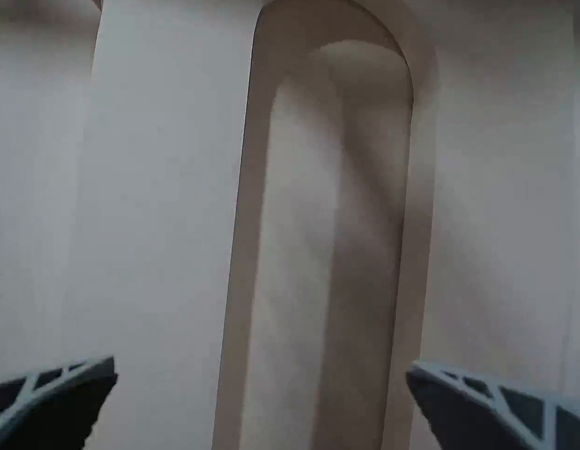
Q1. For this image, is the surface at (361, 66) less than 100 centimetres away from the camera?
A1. no

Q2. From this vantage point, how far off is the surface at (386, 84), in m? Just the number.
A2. 2.173

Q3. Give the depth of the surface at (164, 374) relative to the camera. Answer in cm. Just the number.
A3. 156.5

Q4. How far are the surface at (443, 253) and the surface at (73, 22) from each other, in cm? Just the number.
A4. 180.0

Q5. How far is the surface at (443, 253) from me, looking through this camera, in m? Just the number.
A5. 2.052

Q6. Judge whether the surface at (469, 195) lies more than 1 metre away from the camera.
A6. yes

